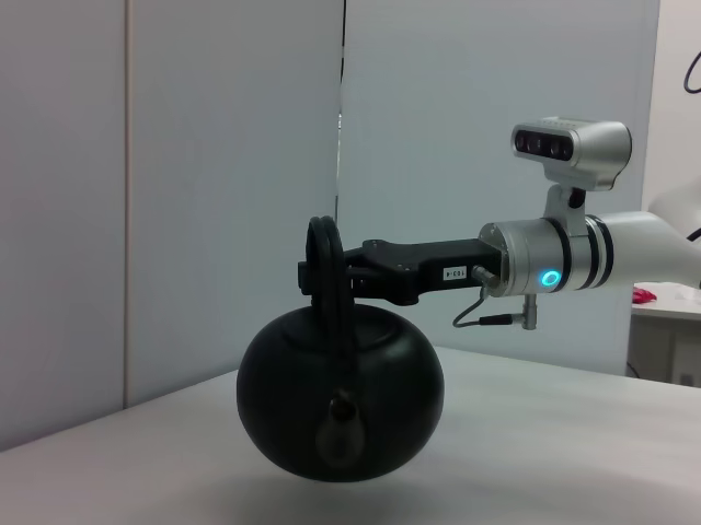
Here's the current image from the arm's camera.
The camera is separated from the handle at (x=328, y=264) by 382 millimeters.
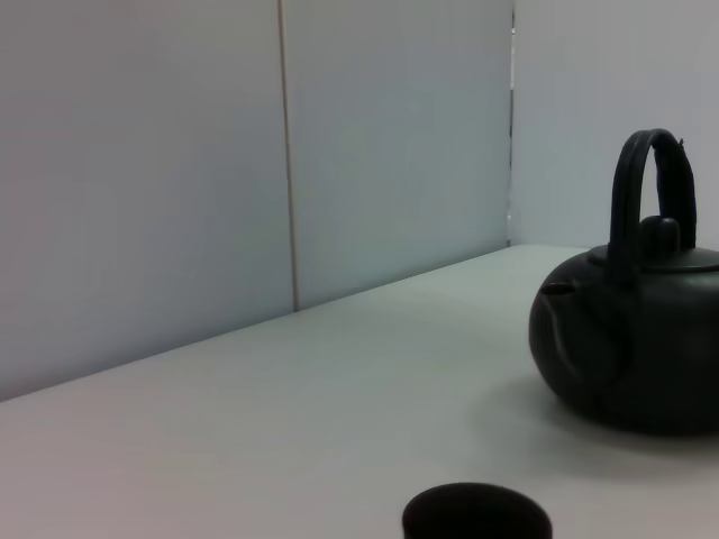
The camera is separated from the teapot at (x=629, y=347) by 332 millimeters.
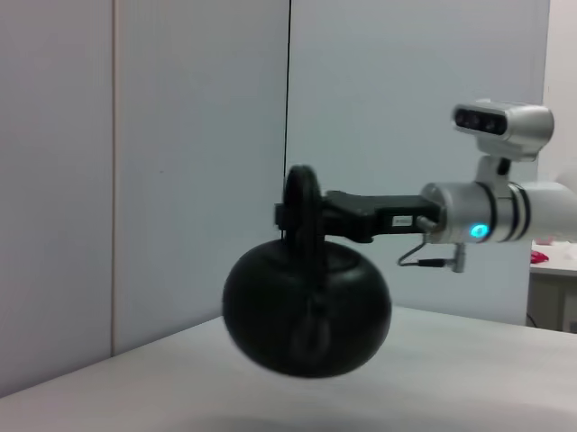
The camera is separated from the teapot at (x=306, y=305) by 386 millimeters.
